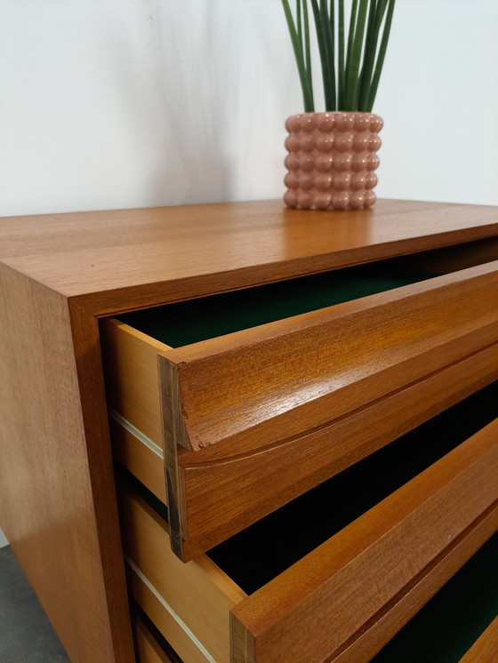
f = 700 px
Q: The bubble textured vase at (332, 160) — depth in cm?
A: ~93.4 cm.
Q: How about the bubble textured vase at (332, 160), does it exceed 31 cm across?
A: No.
